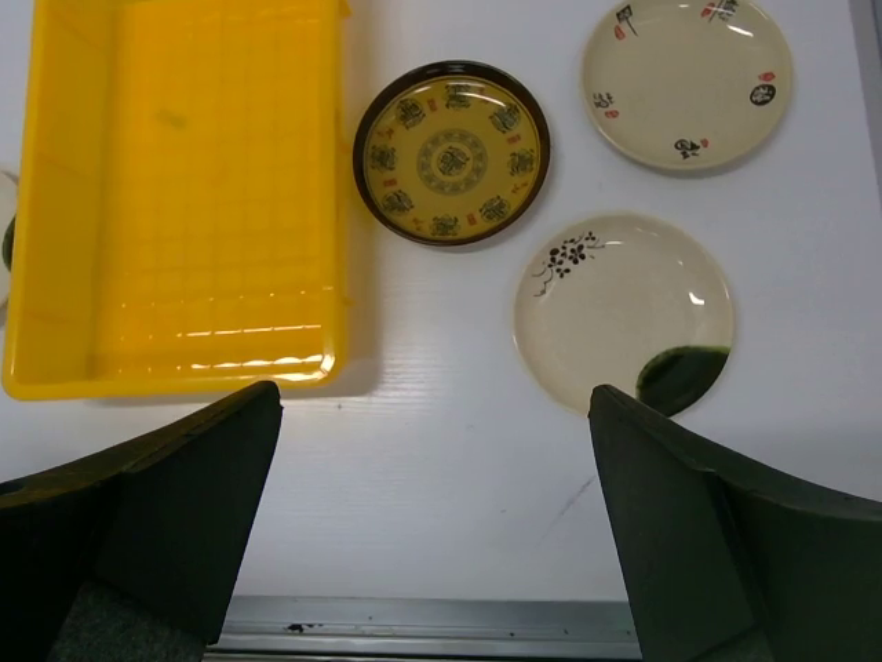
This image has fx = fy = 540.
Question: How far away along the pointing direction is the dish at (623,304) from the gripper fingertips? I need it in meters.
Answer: 0.185

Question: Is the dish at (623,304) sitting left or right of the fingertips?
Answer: right

